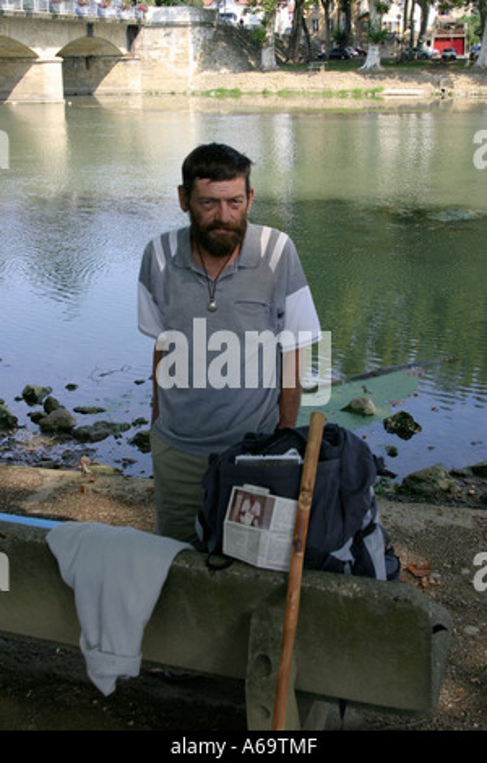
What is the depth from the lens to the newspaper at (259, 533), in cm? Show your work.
Opposite edges: (265, 489), (254, 567)
Actual size parallel to the image plane ≈ 18.9 cm
Size in pixels = sqrt((265 - 254)^2 + (567 - 489)^2) = 79 px
Focal length ≈ 900 px
Depth = focal length * actual size / size in pixels = 900 * 18.9 / 79 = 215.3 cm
